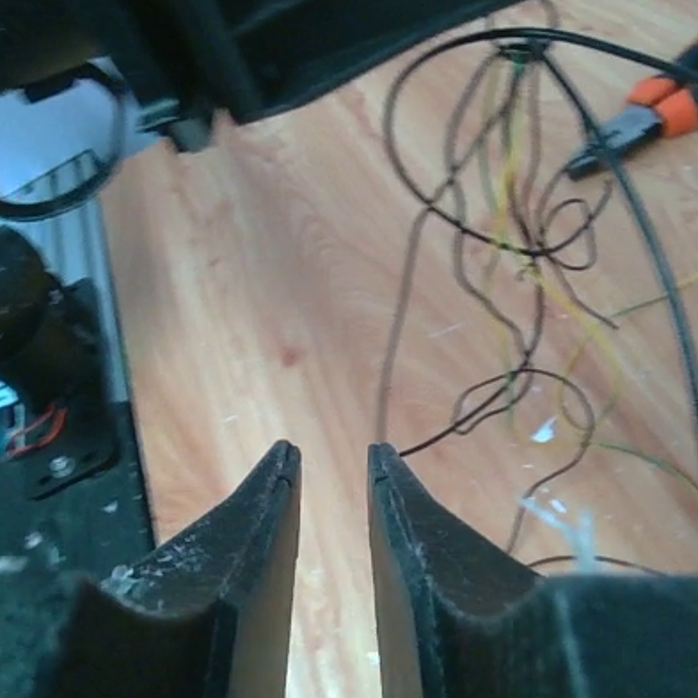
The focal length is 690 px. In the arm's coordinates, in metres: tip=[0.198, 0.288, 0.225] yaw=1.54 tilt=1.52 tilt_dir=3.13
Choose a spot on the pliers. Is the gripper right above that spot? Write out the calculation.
Pliers: pixel (668, 105)
Spot straight below the gripper: (477, 683)
Offset right in the image ≈ 0.169 m
Offset up in the image ≈ 0.330 m
Image right, in the arm's axes = (cos(yaw), sin(yaw)) = (cos(1.54), sin(1.54)) = (0.031, 1.000)
Image up, in the arm's axes = (-sin(yaw), cos(yaw)) = (-1.000, 0.031)
Move = offset right × image right + offset up × image up = 0.169 × (0.031, 1.000) + 0.330 × (-1.000, 0.031) = (-0.325, 0.179) m
New position = tip + move = (0.198, 0.288) + (-0.325, 0.179) = (-0.127, 0.467) m
Length of the move = √((-0.325)² + 0.179²) = 0.371 m
Lined up (within 0.02 m)? 0.371 ≥ 0.02, so no
